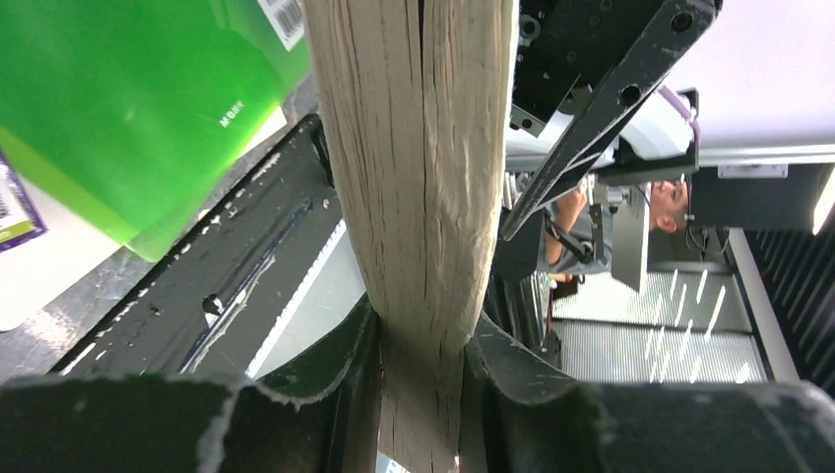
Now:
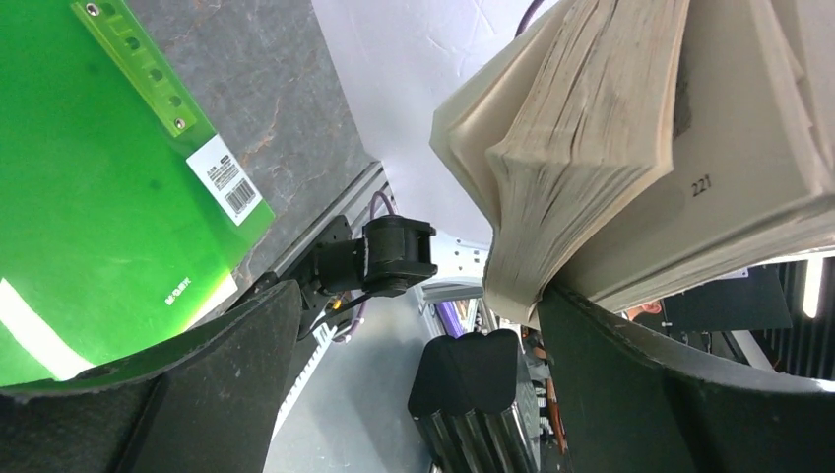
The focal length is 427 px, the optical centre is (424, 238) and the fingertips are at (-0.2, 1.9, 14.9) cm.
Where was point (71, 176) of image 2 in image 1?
out of view
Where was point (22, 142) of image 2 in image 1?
out of view
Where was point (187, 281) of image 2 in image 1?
[240, 104]
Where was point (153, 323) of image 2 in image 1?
[209, 143]
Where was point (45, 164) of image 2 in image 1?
out of view
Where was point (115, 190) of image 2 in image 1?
out of view
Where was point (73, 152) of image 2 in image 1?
out of view
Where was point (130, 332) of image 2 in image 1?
[189, 150]
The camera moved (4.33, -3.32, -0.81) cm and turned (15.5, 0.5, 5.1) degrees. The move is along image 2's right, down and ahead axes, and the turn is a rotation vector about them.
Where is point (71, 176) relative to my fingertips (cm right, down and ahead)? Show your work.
In image 1: out of view, so can't triangulate
Estimated depth ~ 27.0 cm
Right of the camera ~ -22.6 cm
Down from the camera ~ -3.9 cm
From the fingertips = (right, down, depth) - fingertips = (-22.6, -3.9, 27.0) - (-0.2, 1.9, 14.9) = (-22.4, -5.8, 12.1) cm
Between the fingers? no
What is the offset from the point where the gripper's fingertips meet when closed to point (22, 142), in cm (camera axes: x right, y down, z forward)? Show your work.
In image 1: out of view, so can't triangulate
Estimated depth ~ 25.0 cm
Right of the camera ~ -23.8 cm
Down from the camera ~ -5.7 cm
From the fingertips = (right, down, depth) - fingertips = (-23.8, -5.7, 25.0) - (-0.2, 1.9, 14.9) = (-23.6, -7.6, 10.1) cm
Between the fingers? no
